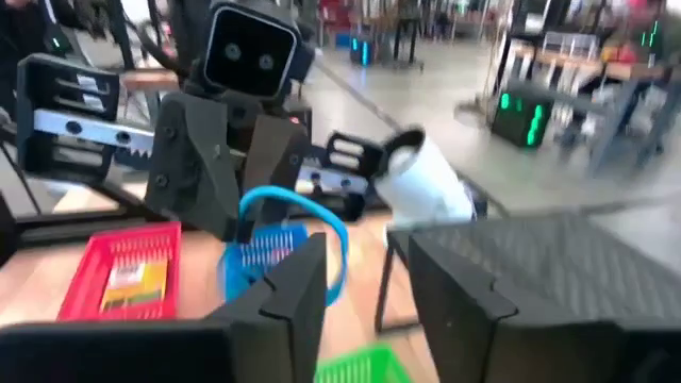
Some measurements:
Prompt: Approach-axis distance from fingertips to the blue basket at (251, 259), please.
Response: Measured along the approach axis, the fingertips are short of the blue basket at (251, 259) by 0.331 meters.

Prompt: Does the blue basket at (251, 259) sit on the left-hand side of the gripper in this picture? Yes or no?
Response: Yes.

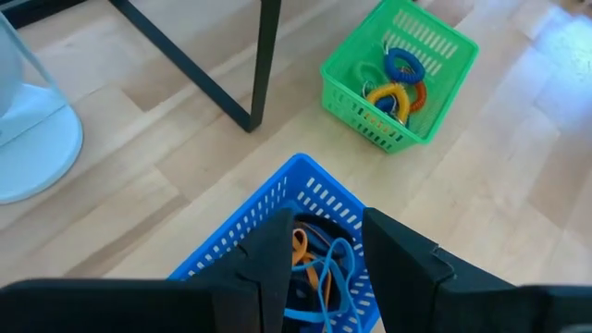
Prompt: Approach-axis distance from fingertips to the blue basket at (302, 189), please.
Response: Measured along the approach axis, the fingertips are short of the blue basket at (302, 189) by 0.129 meters.

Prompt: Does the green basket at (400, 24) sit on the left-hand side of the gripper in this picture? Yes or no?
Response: No.

